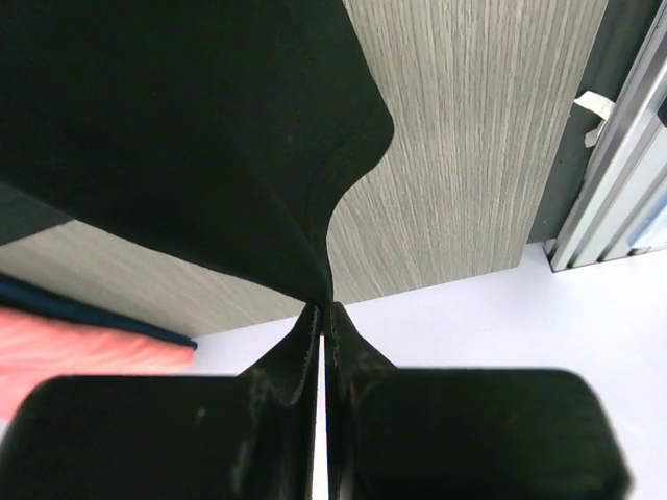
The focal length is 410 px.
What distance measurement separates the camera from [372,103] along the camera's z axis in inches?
7.37

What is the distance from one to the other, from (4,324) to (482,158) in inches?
13.07

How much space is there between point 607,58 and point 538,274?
0.828 ft

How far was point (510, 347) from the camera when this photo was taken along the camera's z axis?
1.302 feet

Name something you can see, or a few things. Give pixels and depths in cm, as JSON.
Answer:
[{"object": "metal rail", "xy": [610, 177], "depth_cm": 28.2}]

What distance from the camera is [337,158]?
0.195m

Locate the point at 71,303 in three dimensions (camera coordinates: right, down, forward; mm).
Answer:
(-215, 42, 331)

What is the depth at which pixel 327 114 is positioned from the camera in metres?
0.175

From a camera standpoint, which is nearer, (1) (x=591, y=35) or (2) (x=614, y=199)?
(1) (x=591, y=35)

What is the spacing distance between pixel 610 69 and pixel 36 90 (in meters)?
0.265

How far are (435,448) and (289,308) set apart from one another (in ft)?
1.288

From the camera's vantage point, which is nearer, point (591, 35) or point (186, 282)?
point (591, 35)

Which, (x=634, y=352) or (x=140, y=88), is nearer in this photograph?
(x=140, y=88)

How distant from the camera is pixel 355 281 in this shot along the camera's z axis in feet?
1.250

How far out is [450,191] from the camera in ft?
0.894

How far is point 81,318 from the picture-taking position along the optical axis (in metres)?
0.334

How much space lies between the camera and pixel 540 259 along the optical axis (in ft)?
1.399

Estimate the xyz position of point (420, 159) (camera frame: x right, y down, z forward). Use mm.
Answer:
(51, -54, 240)
